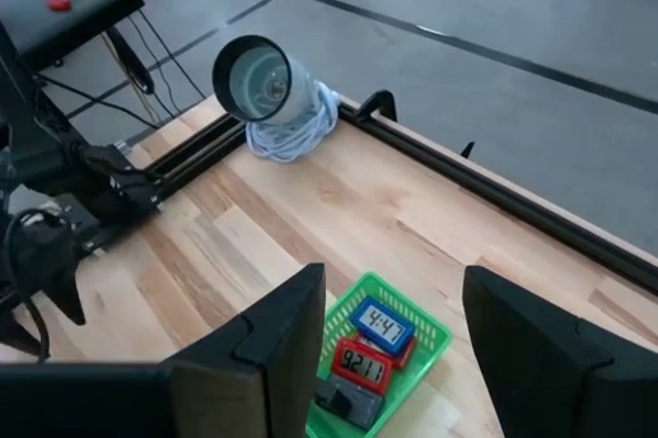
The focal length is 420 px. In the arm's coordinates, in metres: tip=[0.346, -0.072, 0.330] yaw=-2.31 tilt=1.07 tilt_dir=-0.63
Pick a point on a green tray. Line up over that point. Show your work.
Green tray: at (423, 326)
Going straight down, the gripper lands: below the image
Offset right in the image ≈ -0.003 m
Offset up in the image ≈ 0.124 m
Image right, in the arm's axes = (cos(yaw), sin(yaw)) = (cos(-2.31), sin(-2.31)) = (-0.674, -0.739)
Image up, in the arm's axes = (-sin(yaw), cos(yaw)) = (0.739, -0.674)
Move = offset right · image right + offset up · image up = -0.003 · (-0.674, -0.739) + 0.124 · (0.739, -0.674) = (0.094, -0.081) m
Goal = tip + move = (0.346, -0.072) + (0.094, -0.081) = (0.440, -0.153) m
Length of the move = √(0.094² + (-0.081)²) = 0.124 m
Already lined up (within 0.02 m)? 0.124 ≥ 0.02, so no
